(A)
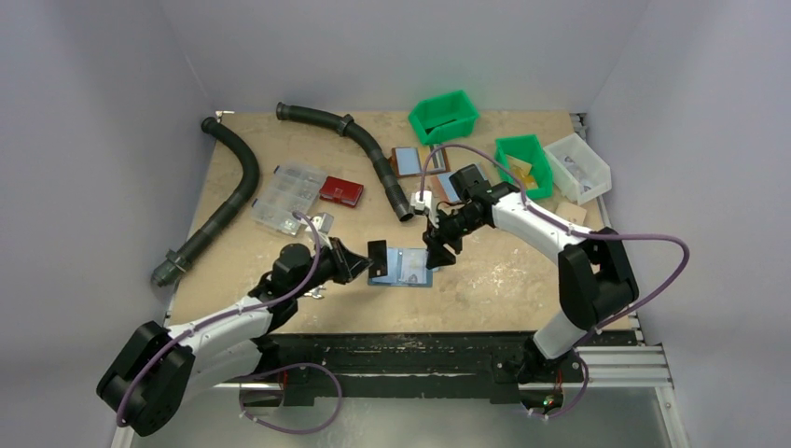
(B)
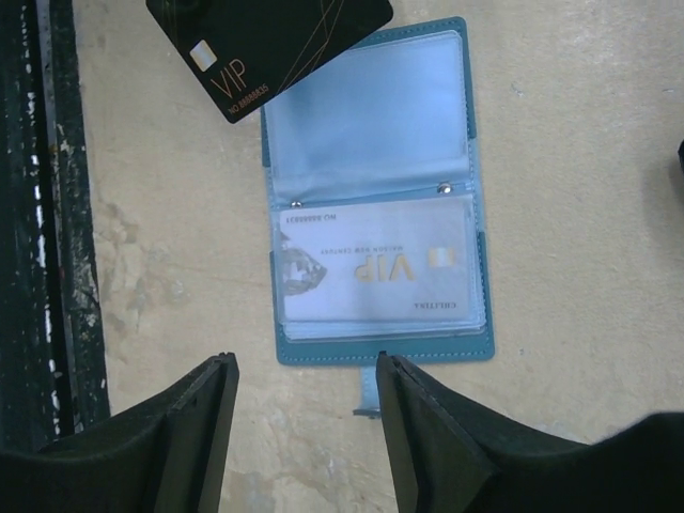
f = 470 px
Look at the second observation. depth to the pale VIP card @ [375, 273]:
21.8 cm.
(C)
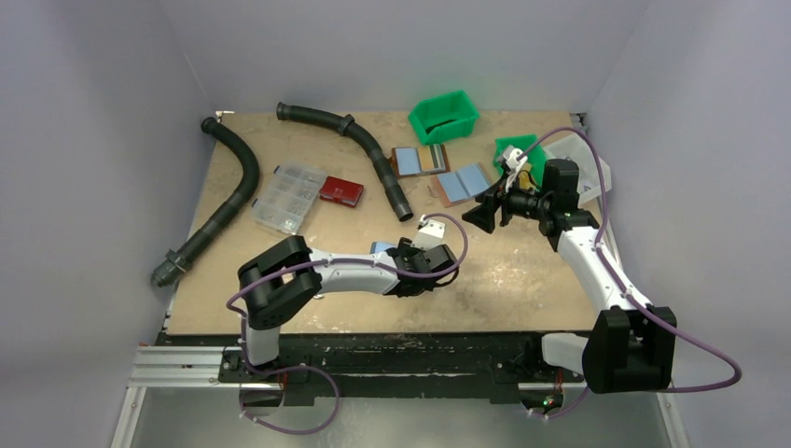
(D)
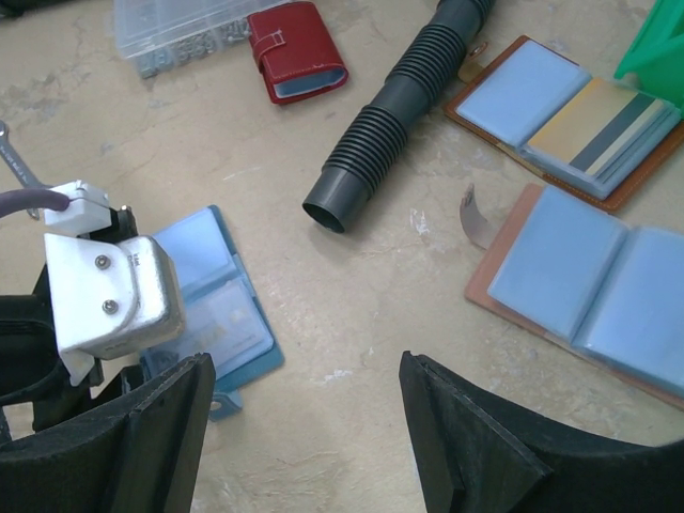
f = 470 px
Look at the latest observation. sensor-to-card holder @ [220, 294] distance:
35.5 cm.
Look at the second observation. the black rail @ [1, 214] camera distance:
27.9 cm.
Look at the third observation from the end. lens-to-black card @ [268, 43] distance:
15.5 cm.
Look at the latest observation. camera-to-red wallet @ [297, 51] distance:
42.7 cm.
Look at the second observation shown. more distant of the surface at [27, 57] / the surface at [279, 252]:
The surface at [27, 57].
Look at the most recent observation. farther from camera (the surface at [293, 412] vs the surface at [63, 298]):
The surface at [293, 412].
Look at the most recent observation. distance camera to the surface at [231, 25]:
46.8 cm.
